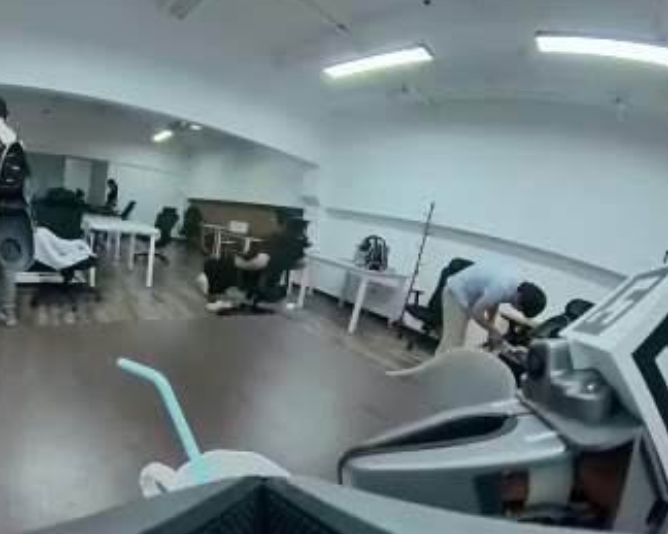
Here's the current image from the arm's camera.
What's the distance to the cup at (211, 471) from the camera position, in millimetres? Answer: Around 182 mm.
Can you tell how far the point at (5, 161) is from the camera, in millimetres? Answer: Around 1226 mm.
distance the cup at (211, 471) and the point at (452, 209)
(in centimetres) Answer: Around 393.3 cm.
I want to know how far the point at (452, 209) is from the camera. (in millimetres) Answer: Around 3733 mm.
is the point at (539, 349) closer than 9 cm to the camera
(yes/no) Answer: No.
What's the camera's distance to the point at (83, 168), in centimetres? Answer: Around 385.3 cm.
